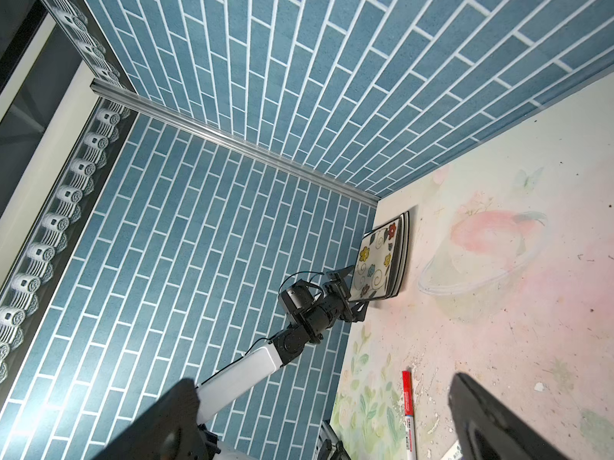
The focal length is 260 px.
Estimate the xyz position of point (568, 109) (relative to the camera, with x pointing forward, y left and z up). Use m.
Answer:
(0.382, -0.397, 0.172)

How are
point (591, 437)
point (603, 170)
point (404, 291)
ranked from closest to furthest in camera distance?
1. point (591, 437)
2. point (603, 170)
3. point (404, 291)

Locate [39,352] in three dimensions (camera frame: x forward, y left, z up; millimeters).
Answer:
(682, 680, -293)

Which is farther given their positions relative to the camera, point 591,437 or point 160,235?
point 160,235

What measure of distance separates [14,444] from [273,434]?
2.071ft

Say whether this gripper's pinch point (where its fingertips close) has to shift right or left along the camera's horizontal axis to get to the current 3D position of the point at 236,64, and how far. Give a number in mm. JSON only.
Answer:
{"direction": "left", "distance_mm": 155}

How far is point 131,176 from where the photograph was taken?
80.6 centimetres

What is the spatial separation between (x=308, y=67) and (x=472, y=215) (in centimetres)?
42.5

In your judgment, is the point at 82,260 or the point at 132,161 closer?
the point at 82,260

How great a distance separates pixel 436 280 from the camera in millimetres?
531

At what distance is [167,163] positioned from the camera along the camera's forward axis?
0.838 metres

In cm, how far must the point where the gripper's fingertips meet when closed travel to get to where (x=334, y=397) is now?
88.5

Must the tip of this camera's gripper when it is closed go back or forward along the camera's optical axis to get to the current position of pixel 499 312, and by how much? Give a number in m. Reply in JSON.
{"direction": "forward", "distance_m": 0.290}

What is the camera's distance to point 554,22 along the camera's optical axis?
340 millimetres

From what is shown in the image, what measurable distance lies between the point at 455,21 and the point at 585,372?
1.490 feet

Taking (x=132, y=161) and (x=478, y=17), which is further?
(x=132, y=161)

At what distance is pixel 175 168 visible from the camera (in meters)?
0.841

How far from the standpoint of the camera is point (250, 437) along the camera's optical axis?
2.508ft

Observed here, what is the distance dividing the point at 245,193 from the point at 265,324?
1.337 ft

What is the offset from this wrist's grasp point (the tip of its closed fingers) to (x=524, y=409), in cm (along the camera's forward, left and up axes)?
(21.8, -27.6, -16.2)

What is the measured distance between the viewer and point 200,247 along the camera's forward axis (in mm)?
817

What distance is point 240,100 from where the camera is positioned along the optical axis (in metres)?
0.698

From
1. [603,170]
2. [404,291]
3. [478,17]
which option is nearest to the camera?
[603,170]

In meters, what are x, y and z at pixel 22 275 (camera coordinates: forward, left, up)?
(0.702, 0.734, -0.111)

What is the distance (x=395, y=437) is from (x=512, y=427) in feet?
1.903

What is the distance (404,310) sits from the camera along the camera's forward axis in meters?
0.601

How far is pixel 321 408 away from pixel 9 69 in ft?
8.317
